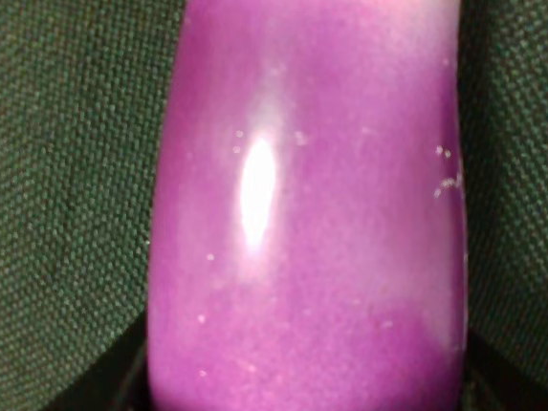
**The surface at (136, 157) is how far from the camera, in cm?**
Approximately 11.4 centimetres.

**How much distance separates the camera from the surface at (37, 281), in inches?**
Close to 4.8 inches.

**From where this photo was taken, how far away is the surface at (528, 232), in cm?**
I'd say 11.3 centimetres.

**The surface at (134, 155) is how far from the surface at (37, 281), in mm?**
Best guess: 35 millimetres.

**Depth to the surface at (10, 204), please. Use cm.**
I'd estimate 11.8 centimetres.

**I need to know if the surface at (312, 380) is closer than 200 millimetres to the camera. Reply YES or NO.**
YES

